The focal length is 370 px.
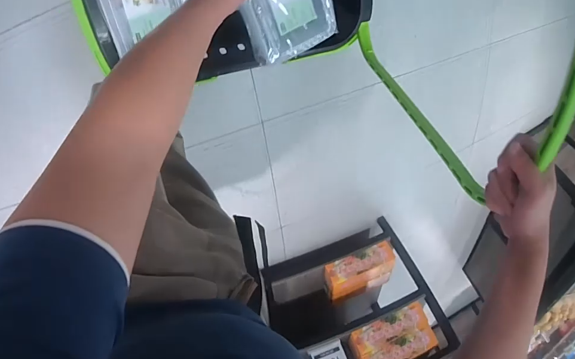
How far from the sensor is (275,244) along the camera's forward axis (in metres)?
1.791

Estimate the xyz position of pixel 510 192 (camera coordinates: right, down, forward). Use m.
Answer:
(0.243, 0.019, 0.339)

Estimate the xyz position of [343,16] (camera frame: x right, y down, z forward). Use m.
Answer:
(0.130, -0.322, 0.691)

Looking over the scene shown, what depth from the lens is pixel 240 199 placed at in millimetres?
1488

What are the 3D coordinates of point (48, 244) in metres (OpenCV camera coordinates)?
(-0.125, 0.038, 0.163)

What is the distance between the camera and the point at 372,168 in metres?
1.837

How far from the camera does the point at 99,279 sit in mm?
174

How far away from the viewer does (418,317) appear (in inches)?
64.30

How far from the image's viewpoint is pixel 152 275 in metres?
0.416

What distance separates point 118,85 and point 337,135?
1346 millimetres

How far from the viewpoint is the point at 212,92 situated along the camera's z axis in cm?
113.9

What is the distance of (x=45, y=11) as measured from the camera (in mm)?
749

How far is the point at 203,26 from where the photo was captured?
13.31 inches

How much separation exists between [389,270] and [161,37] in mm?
1887
